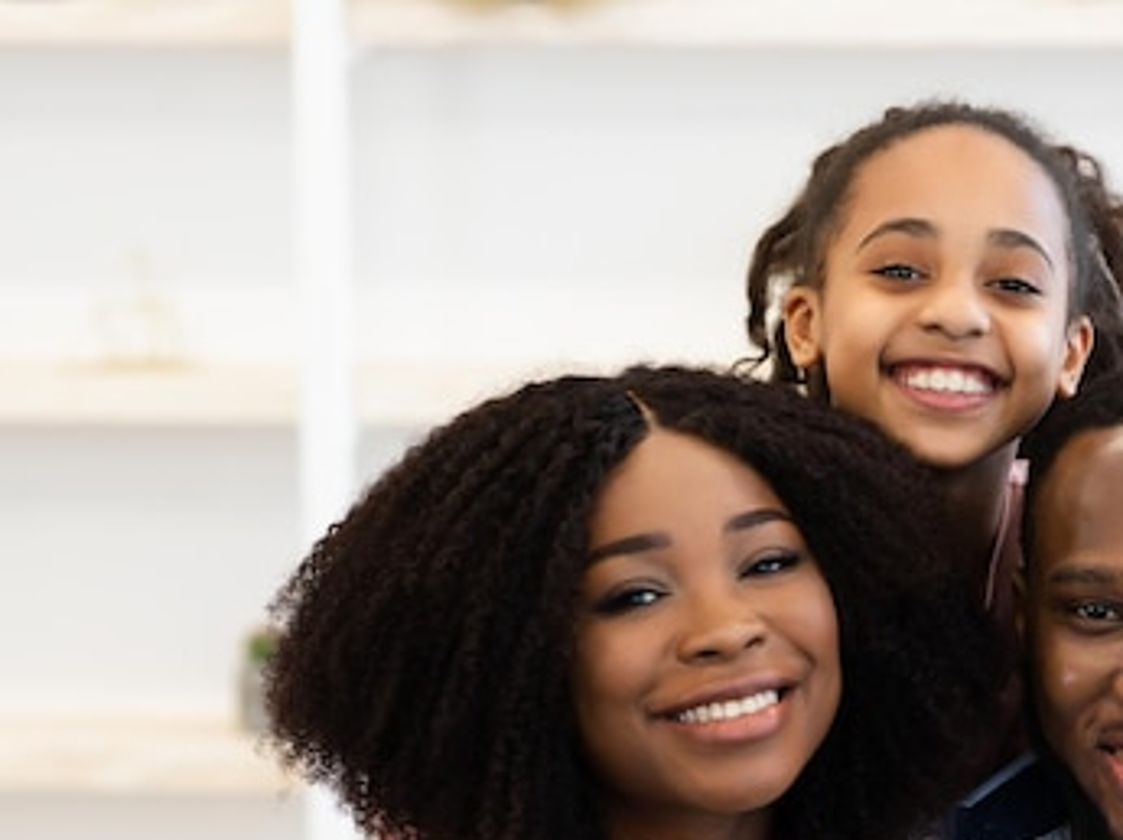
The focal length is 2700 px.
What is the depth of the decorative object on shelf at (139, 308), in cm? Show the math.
Edge pixels: (139, 246), (139, 370)
Physical span ≈ 15.9 cm
Apparent span = 370 − 246 = 124 px
Depth = focal length × physical span / apparent span = 2700 × 15.9 / 124 = 346.2 cm
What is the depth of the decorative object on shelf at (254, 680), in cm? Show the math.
Edge pixels: (260, 624), (250, 734)
Physical span ≈ 13.9 cm
Apparent span = √((260 − 250)² + (734 − 624)²) = 110 px
Depth = focal length × physical span / apparent span = 2700 × 13.9 / 110 = 341.2 cm
